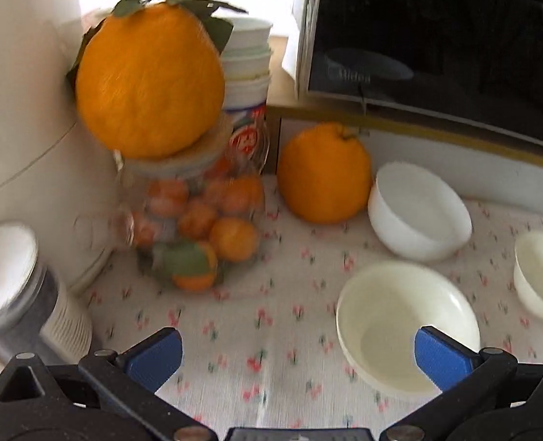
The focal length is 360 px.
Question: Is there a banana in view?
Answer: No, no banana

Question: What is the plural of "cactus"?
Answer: The plural of "cactus" is "cacti" or "cactuses".

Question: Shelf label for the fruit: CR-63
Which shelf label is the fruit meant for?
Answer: The fruit is meant for shelf label CR-63.

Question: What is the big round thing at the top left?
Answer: It is a large orange with green leaves on top.

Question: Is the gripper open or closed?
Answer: It is open

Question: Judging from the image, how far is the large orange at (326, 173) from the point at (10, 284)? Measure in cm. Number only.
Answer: 26.6

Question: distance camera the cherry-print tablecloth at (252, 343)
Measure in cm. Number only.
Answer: 27.2

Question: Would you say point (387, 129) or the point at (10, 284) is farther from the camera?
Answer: point (387, 129)

